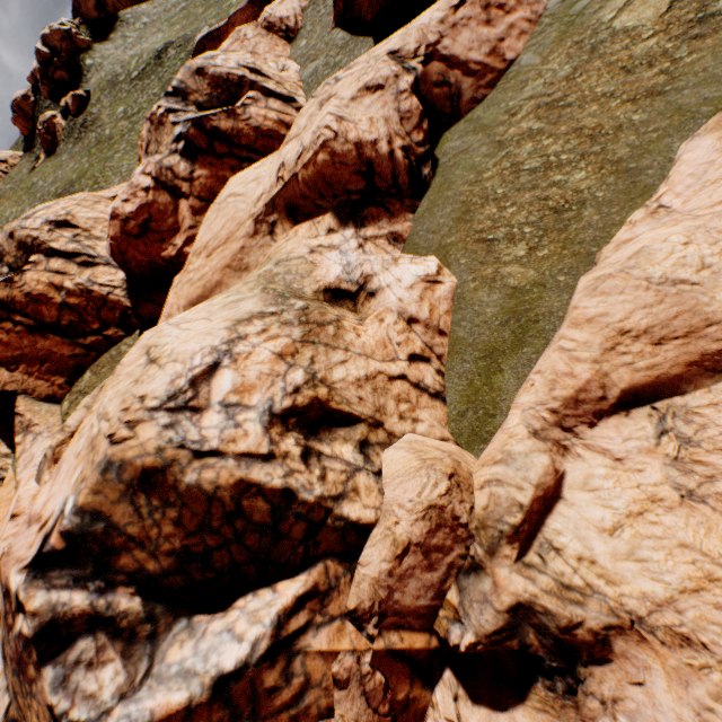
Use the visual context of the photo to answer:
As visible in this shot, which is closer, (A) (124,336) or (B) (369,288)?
(B) (369,288)

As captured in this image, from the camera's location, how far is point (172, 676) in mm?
6426

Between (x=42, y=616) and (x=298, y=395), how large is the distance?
633 cm

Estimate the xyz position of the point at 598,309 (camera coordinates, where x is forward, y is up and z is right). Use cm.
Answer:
(762, 108, 501)

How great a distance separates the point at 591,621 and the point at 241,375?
26.6 ft

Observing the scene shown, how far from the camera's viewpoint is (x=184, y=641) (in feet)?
23.0

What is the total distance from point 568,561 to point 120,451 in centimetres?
878

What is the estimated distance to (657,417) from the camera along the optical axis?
268 inches

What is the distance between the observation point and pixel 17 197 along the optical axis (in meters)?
51.8

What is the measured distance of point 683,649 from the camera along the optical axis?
5.53 metres

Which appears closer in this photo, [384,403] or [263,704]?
[263,704]

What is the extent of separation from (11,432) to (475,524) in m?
32.1

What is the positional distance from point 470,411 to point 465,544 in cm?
387

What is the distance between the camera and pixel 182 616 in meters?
7.32

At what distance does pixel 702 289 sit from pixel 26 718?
15.5 metres

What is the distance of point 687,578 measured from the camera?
5656 millimetres

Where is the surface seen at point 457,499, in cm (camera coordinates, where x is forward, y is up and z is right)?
(753, -288, 201)

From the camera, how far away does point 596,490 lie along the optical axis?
6957 mm

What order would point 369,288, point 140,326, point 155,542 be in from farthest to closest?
1. point 140,326
2. point 369,288
3. point 155,542

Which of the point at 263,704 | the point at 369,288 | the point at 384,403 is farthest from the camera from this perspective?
the point at 369,288

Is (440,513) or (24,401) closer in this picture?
(440,513)

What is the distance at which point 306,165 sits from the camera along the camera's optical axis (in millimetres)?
14289

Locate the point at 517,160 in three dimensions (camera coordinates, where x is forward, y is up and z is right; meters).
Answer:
(13.00, 7.21, 5.63)
